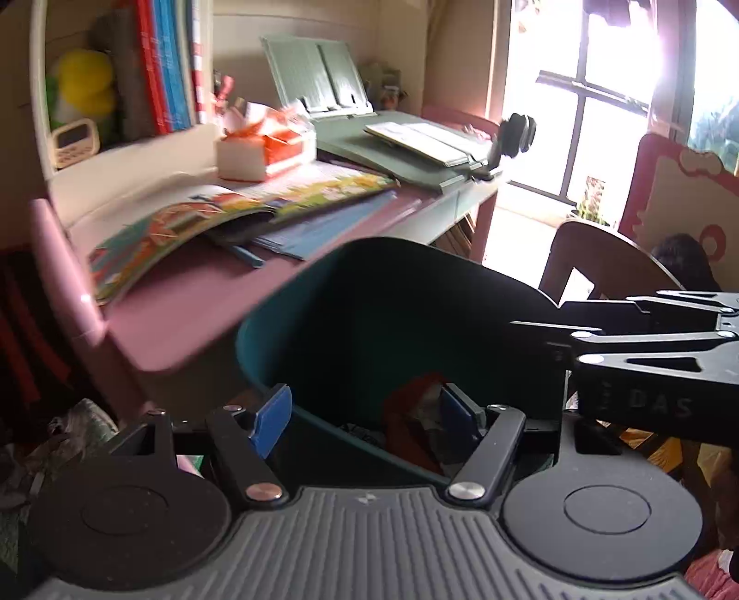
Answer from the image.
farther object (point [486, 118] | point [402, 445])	point [486, 118]
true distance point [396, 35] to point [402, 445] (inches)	48.9
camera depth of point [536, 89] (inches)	79.4
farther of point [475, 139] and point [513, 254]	point [513, 254]
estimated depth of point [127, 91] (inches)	14.1
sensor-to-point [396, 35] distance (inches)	36.5
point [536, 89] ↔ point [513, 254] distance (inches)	54.0
